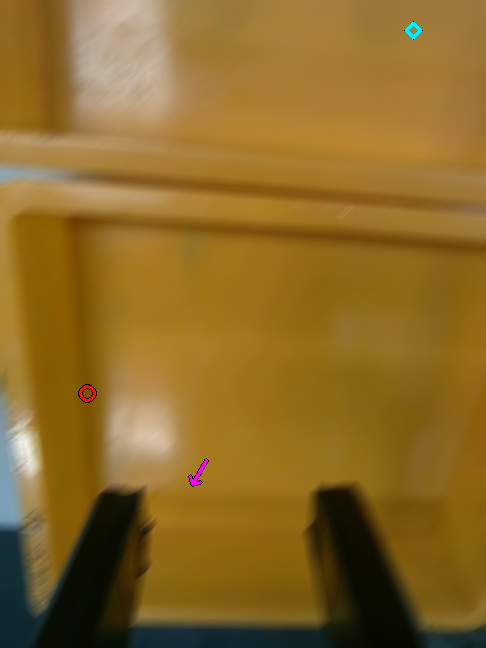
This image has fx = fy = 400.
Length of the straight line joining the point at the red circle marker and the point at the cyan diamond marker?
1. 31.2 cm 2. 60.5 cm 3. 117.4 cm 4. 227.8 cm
1
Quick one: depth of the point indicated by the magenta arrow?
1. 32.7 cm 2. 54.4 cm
1
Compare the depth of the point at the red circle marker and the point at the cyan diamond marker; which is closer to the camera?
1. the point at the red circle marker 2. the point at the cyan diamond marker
2
